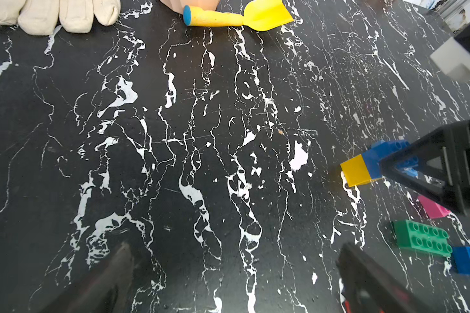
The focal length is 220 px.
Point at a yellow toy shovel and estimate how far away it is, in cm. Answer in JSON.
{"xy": [266, 13], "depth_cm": 39.0}
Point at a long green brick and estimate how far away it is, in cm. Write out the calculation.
Location: (419, 237)
Opposite edges: (395, 232), (446, 242)
Apparent size = sqrt((446 - 395)**2 + (242 - 232)**2) = 52 px
Actual size ~ 6.9 cm
Depth = focal length * actual size / apparent size = 220 * 6.9 / 52 = 29.2 cm
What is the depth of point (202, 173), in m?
0.24
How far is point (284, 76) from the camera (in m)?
0.35
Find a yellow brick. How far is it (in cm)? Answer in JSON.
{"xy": [353, 167], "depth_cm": 28.6}
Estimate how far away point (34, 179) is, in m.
0.20
